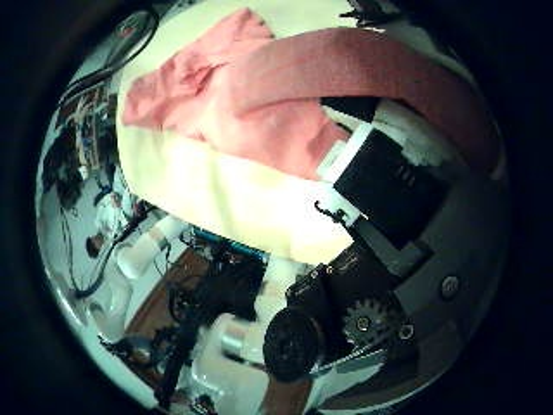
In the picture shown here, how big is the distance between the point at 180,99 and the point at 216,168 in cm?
17.4

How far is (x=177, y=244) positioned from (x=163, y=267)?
1.394 feet

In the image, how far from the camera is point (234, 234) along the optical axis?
0.37 meters

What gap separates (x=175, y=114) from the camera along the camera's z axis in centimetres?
19.4

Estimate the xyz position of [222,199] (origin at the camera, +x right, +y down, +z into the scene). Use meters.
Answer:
(-0.127, -0.011, 0.320)

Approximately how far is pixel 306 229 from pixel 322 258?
11.8 centimetres

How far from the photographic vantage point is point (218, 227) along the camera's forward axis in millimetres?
377

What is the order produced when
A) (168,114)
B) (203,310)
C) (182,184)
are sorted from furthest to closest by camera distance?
(182,184), (203,310), (168,114)

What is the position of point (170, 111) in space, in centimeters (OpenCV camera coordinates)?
(-21.9, -19.9, 19.3)

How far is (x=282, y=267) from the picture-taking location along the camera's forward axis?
351mm

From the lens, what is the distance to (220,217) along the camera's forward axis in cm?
35.2

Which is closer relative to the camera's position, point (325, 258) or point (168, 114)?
point (168, 114)

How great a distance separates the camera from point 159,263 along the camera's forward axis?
1.24m

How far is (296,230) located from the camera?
309 millimetres

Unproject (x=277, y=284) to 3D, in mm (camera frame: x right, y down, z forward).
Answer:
(15, 210, 305)

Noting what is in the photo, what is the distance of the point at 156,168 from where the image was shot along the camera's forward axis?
1.077 feet

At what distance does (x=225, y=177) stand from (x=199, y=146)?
9.6cm

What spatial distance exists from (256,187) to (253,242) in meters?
0.18

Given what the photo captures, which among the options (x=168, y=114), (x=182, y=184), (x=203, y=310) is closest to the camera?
(x=168, y=114)

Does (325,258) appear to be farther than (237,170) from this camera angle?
Yes

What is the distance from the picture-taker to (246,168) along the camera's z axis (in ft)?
0.86

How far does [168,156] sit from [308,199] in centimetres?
39.1

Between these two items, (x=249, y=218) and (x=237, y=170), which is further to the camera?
(x=249, y=218)
